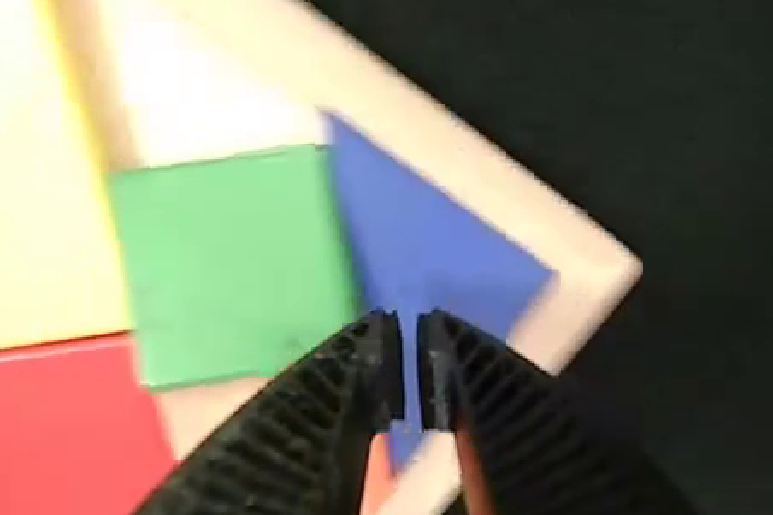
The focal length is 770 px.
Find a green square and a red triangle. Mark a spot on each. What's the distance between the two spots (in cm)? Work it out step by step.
Green square: at (233, 245), depth: about 13.2 cm
Red triangle: at (52, 447), depth: about 14.7 cm
Gap in the image plane: about 5.4 cm
Depth gap = 14.7 - 13.2 = 1.5 cm
Straight-line distance = sqrt(gap in the image plane^2 + depth gap^2) = sqrt(5.4^2 + 1.5^2) = 5.6 cm
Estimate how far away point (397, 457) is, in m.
0.15
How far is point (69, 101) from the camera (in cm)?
12.8
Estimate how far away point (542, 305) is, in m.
0.14
